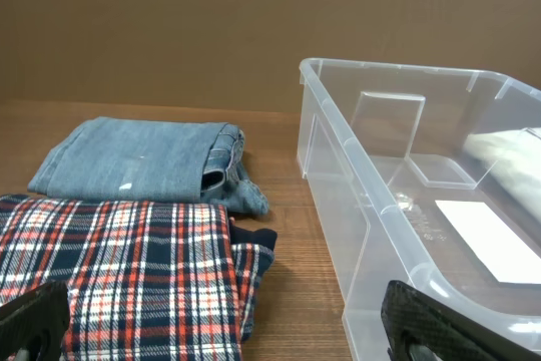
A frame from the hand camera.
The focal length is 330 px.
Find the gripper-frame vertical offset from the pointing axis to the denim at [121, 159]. Down 6.9 centimeters
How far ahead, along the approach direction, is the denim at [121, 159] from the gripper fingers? 27.2 centimeters
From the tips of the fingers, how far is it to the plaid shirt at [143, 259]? 17.1 centimeters
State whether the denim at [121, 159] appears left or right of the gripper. Left
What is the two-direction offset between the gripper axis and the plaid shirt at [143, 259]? Left 6.5 centimeters, down 9.3 centimeters
